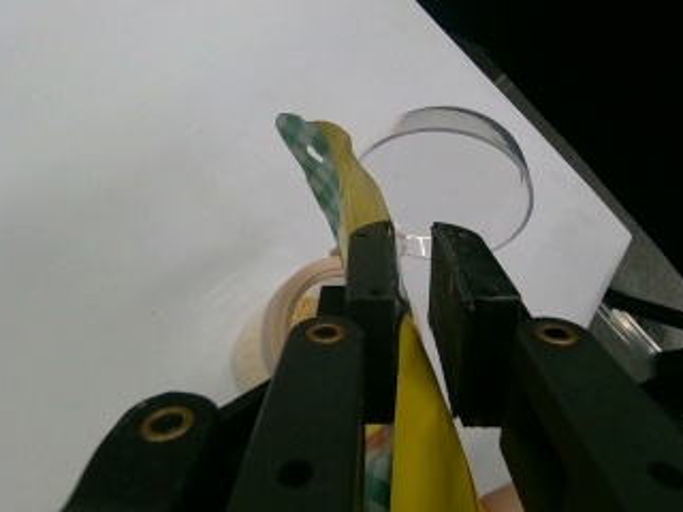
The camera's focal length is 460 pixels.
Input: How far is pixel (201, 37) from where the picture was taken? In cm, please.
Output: 35.5 cm
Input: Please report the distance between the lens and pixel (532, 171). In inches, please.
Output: 17.5 in
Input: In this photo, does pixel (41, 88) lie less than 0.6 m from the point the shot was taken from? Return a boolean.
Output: True
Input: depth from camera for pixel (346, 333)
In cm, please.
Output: 7.4 cm
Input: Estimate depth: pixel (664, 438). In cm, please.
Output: 5.1 cm
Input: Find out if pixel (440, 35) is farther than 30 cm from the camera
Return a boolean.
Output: True
